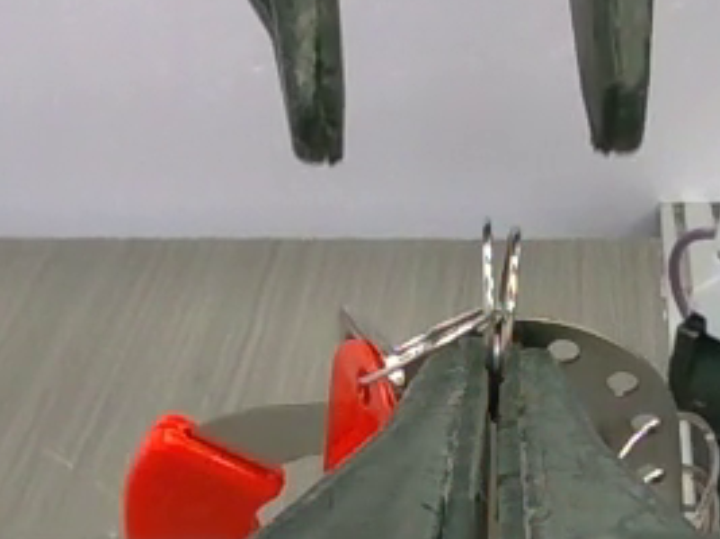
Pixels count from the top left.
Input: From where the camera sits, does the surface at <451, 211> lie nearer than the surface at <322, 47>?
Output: no
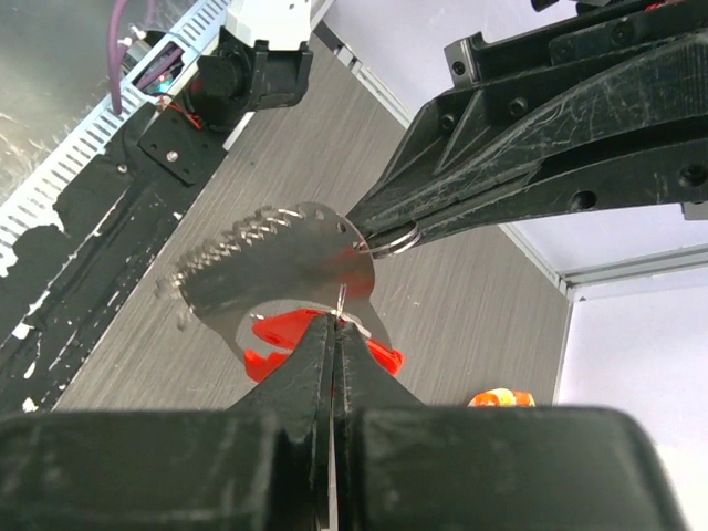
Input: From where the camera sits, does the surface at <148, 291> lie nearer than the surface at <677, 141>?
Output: no
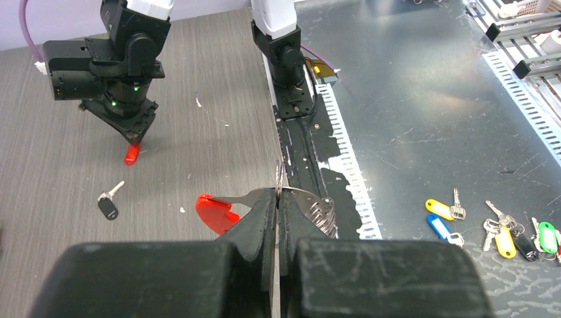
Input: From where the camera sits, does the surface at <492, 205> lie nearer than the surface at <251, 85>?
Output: yes
